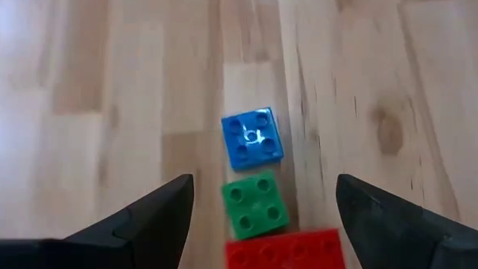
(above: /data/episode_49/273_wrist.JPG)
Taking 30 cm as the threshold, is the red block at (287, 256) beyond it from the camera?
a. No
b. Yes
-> a.
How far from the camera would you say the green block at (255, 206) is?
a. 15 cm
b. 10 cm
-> a.
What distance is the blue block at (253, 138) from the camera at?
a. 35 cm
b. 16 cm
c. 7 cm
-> b.
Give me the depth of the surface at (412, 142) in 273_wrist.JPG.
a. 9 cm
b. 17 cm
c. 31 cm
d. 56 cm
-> b.
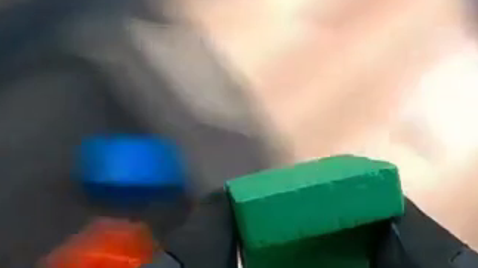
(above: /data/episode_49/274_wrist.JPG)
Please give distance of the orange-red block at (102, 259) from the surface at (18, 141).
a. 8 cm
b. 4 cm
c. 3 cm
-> a.
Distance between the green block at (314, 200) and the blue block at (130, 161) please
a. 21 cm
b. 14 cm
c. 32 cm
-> b.
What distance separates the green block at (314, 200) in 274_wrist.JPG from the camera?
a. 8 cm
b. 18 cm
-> a.
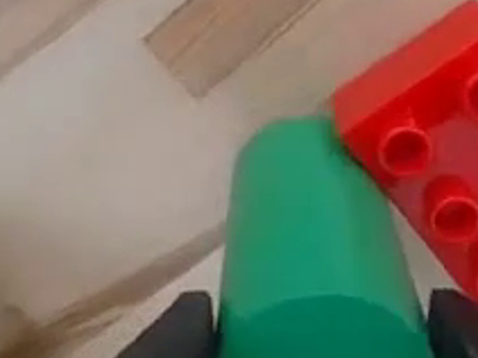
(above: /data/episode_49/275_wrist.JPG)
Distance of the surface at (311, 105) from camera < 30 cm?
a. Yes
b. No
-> a.
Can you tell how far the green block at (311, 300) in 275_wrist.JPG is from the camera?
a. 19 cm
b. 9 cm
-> b.
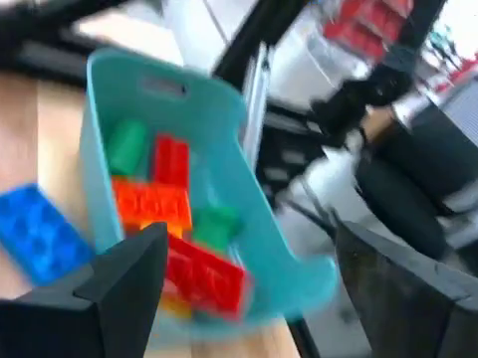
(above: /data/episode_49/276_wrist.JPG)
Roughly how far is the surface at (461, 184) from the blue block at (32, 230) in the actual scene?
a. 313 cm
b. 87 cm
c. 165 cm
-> c.
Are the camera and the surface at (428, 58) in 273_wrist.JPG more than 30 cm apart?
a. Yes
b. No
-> b.
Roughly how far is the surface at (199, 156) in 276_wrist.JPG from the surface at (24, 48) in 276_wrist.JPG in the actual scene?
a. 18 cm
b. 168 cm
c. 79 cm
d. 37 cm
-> a.
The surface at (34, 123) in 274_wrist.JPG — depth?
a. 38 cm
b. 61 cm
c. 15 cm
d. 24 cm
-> d.
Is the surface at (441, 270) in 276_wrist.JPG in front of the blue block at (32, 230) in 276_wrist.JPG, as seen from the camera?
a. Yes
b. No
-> a.
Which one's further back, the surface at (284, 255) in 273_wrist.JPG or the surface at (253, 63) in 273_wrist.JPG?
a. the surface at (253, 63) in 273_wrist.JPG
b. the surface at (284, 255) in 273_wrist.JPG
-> a.
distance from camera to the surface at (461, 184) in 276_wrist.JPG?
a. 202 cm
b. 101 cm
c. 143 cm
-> c.
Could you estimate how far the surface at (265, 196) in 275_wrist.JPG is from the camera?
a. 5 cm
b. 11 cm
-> b.
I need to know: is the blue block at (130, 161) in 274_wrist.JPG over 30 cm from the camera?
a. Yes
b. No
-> b.
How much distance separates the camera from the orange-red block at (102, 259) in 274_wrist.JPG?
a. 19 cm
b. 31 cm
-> a.
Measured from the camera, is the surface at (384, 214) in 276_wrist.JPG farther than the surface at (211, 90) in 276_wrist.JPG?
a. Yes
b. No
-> a.
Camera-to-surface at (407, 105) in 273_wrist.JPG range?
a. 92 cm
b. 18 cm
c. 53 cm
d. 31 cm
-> b.
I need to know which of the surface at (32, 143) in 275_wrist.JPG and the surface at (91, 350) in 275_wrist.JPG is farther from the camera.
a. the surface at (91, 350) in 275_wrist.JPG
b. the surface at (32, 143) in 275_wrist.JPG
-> a.
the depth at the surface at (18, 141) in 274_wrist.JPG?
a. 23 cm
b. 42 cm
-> a.
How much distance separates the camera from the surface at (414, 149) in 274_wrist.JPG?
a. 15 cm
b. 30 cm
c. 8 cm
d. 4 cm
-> b.
